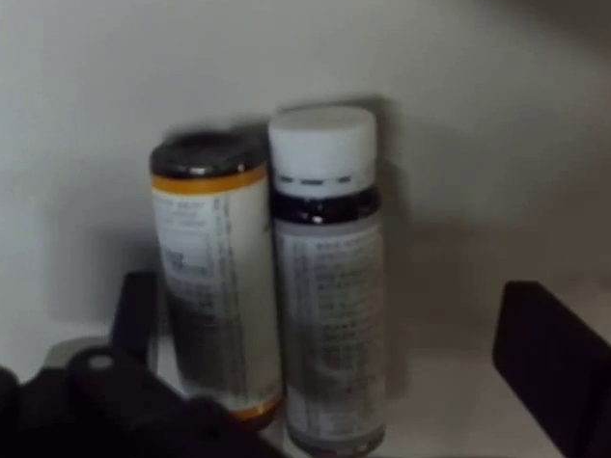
(1) distance from the spot at pixel (x=321, y=7) to the white cap at (x=324, y=148)?
Solution: 3.2 cm
(2) Need the closer of the spot at pixel (x=519, y=421) and the spot at pixel (x=150, y=204) to the camera.
Solution: the spot at pixel (x=150, y=204)
(3) Please estimate how far the spot at pixel (x=308, y=375) lies from the spot at pixel (x=257, y=402).
Solution: 1.3 cm
(4) How far from the camera would you say the white cap at (x=324, y=148) is?
Solution: 14.1 cm
(5) What's the depth to the spot at pixel (x=257, y=402)?
Solution: 15.5 cm
(6) Distance between the spot at pixel (x=150, y=204) and the spot at pixel (x=76, y=121) please
Solution: 2.4 cm
(7) Looking at this photo, what's the depth of the spot at pixel (x=321, y=7)?
Solution: 14.9 cm
